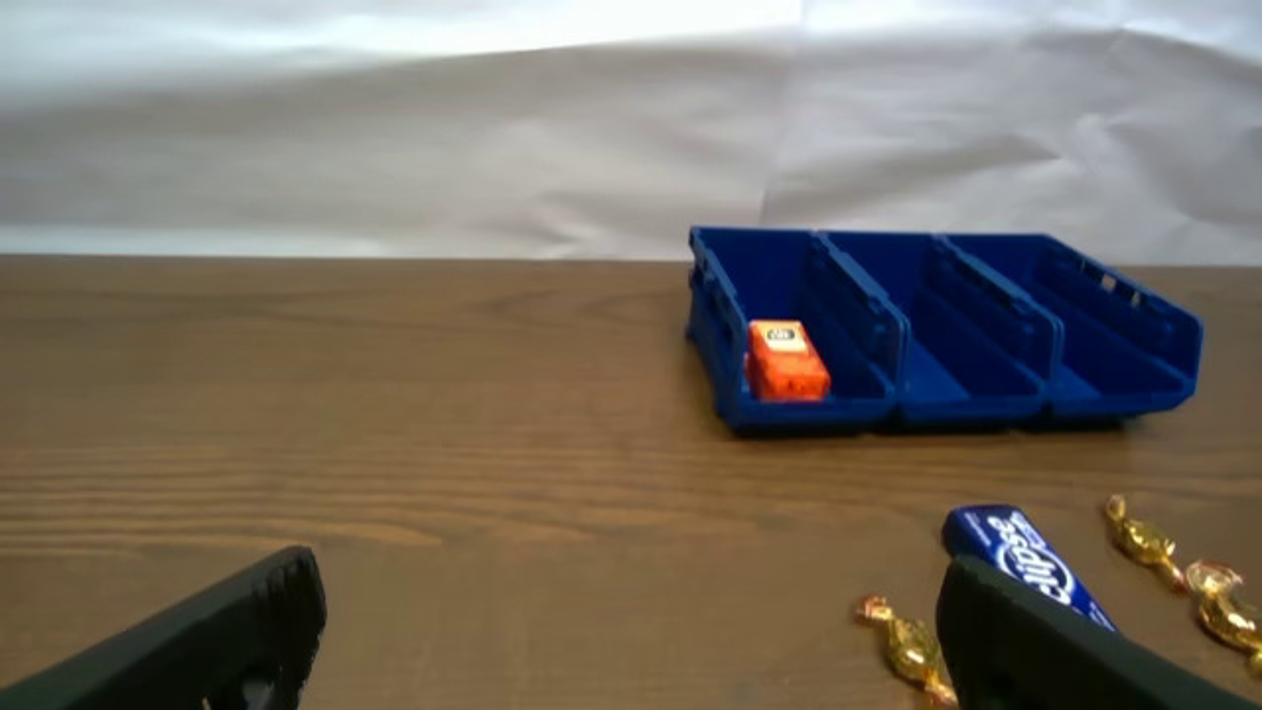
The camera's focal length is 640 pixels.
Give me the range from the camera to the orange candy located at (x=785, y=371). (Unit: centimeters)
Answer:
~39.0 cm
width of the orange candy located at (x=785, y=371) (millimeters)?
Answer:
~46 mm
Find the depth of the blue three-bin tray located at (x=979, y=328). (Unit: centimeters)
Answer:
~44.4 cm
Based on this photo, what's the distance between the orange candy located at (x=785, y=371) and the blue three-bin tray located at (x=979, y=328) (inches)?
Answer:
~6.4 in
